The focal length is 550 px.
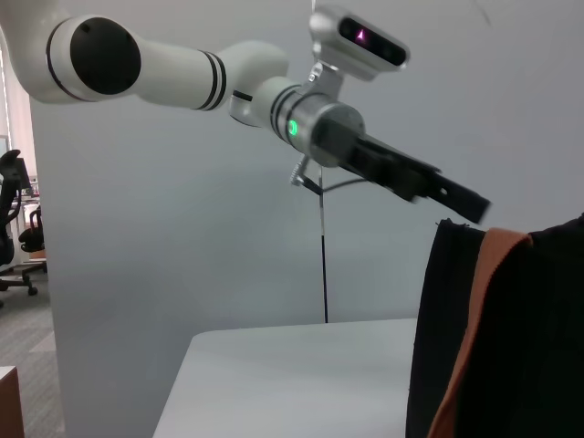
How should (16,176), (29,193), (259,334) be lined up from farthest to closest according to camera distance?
1. (29,193)
2. (16,176)
3. (259,334)

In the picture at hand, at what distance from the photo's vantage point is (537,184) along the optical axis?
2.668 ft

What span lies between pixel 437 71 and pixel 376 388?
454 mm

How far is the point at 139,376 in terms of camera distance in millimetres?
823

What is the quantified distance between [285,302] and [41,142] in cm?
41.1

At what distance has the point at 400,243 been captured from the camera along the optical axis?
817mm

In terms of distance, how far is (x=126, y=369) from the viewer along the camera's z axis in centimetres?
82.1

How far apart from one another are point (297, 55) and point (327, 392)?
46.1 cm

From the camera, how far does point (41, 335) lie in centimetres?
328.2

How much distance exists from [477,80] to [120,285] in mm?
591

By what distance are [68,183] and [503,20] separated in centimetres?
65.2

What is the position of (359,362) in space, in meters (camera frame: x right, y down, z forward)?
(0.072, 0.168, 0.655)

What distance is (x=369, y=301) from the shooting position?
2.703 feet

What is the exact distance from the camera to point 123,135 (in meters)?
0.784

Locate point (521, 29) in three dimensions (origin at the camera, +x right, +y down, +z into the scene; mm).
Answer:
(314, -269, 786)

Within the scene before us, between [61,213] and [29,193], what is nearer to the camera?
[61,213]

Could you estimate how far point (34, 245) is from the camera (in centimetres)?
450.4

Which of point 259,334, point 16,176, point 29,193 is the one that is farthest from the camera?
point 29,193

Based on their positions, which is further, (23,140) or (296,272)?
(23,140)

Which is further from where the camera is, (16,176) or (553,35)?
(16,176)

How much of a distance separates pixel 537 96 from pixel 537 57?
0.175 feet

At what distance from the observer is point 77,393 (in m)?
0.824

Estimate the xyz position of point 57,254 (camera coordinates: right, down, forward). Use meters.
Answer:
(-0.343, 0.048, 0.797)
